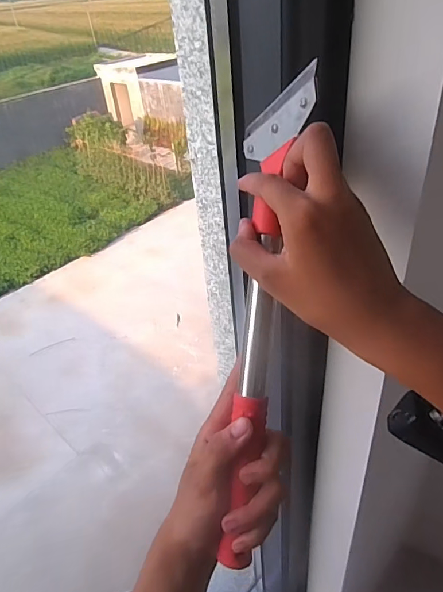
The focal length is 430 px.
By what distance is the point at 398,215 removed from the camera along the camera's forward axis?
34.8 cm

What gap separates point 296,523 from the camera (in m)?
0.709

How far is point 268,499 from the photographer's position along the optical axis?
30.0 centimetres

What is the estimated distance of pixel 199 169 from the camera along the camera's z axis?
1.598ft

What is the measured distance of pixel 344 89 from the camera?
1.089 feet

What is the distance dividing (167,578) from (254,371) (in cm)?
16.4

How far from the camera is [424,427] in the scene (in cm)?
30.7

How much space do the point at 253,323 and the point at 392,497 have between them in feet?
4.747

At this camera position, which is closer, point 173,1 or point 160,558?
point 160,558

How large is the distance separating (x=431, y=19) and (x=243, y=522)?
35.2cm

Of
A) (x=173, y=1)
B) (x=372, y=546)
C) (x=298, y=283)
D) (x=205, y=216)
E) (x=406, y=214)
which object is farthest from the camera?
(x=372, y=546)

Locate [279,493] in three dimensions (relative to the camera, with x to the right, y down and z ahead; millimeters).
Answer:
(41, 137, 301)

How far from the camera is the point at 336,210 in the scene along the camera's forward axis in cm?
25.2

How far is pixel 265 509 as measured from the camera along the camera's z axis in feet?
0.977

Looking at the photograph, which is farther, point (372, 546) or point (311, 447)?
point (372, 546)

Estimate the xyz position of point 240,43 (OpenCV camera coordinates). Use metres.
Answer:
(0.014, -0.183, 0.314)

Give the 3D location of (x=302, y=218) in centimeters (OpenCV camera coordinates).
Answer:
(4.7, -4.5, 25.2)

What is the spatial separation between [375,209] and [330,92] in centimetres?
10.0

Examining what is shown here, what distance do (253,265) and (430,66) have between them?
0.175 m

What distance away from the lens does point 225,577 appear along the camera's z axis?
0.958 m

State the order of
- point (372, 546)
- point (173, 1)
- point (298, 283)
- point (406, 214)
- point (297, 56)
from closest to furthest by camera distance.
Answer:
point (298, 283), point (297, 56), point (406, 214), point (173, 1), point (372, 546)

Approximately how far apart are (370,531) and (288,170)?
1.578 meters

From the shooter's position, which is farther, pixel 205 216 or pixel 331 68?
pixel 205 216
